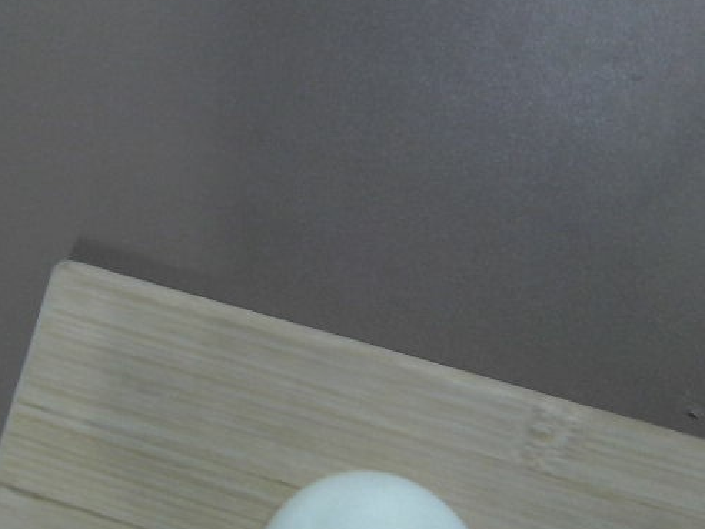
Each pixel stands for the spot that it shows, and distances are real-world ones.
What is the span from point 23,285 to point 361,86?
116 millimetres

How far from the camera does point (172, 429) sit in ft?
0.556

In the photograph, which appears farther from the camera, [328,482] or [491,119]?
[491,119]

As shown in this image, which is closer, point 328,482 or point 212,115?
point 328,482

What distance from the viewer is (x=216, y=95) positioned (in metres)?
0.199

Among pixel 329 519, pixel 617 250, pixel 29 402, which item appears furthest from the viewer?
pixel 617 250

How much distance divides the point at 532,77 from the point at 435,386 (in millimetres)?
96

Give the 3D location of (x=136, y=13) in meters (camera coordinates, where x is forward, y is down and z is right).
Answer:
(0.202, -0.076, -0.066)

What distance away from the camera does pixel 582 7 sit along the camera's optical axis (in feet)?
0.657

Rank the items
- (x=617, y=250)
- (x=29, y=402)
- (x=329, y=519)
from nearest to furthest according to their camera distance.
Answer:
(x=329, y=519), (x=29, y=402), (x=617, y=250)

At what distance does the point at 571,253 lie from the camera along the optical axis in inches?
7.58

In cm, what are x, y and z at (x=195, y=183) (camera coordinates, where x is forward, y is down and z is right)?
(19.6, -2.4, -4.7)

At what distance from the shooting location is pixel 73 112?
0.655ft

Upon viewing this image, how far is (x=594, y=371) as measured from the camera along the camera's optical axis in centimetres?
18.8

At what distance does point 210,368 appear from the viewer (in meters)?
0.171

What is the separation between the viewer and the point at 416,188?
195mm

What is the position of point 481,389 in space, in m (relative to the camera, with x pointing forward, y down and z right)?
(0.170, 0.032, 0.033)

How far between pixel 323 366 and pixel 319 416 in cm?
1.3

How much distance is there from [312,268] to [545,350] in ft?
0.232

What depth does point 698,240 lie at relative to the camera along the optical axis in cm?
19.2

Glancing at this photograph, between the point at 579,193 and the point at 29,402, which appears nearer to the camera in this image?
the point at 29,402

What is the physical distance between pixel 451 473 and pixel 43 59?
0.556 ft

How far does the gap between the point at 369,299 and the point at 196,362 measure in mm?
52
